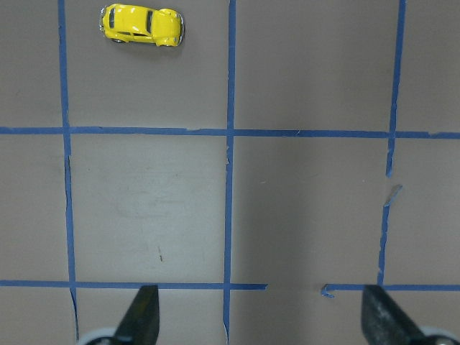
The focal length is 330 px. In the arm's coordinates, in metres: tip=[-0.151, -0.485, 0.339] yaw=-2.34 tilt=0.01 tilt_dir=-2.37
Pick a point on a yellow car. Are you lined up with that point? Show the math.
Yellow car: pixel (123, 23)
Spot straight below the gripper: (238, 187)
Offset right in the picture: about -0.152 m
Offset up in the picture: about 0.230 m
Picture right, in the arm's axes = (cos(yaw), sin(yaw)) = (cos(-2.34), sin(-2.34)) = (-0.696, -0.718)
Picture up, in the arm's axes = (-sin(yaw), cos(yaw)) = (0.718, -0.696)
Move = offset right * picture right + offset up * picture up = -0.152 * (-0.696, -0.718) + 0.230 * (0.718, -0.696) = (0.271, -0.051) m
New position = tip + move = (-0.151, -0.485) + (0.271, -0.051) = (0.120, -0.536) m
Length of the move = sqrt(0.271^2 + (-0.051)^2) = 0.276 m
Lined up (within 0.02 m)? 0.276 >= 0.02, so no
